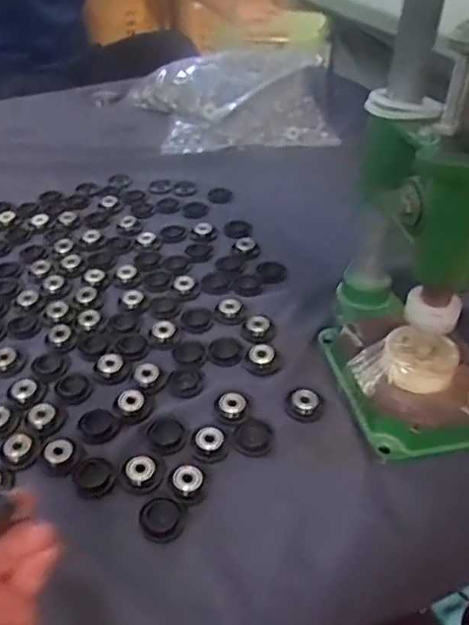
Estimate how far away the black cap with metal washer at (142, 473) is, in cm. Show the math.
Endpoints: (121, 473), (162, 473)
Physical span ≈ 3.2 cm
Span in the image = 162 - 121 = 41 px
Focal length ≈ 590 px
Distance from the camera = focal length × physical span / span in the image = 590 × 3.2 / 41 = 46.0 cm
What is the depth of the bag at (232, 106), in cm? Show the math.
Endpoints: (128, 101), (321, 90)
Physical span ≈ 31.4 cm
Span in the image = √((321 - 128)² + (101 - 90)²) = 193 px
Distance from the camera = focal length × physical span / span in the image = 590 × 31.4 / 193 = 96.0 cm
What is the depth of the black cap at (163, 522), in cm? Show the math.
Endpoints: (161, 497), (161, 542)
Physical span ≈ 3.3 cm
Span in the image = 542 - 497 = 45 px
Distance from the camera = focal length × physical span / span in the image = 590 × 3.3 / 45 = 43.3 cm
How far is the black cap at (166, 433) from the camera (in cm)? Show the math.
Endpoints: (165, 416), (165, 455)
Physical span ≈ 3.2 cm
Span in the image = 455 - 416 = 39 px
Distance from the camera = focal length × physical span / span in the image = 590 × 3.2 / 39 = 48.4 cm
